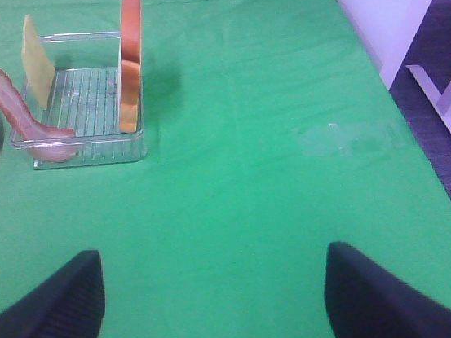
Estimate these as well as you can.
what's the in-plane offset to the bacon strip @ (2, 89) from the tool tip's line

left: 19.6 centimeters and up: 0.1 centimeters

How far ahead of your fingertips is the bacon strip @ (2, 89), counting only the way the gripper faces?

30.5 centimeters

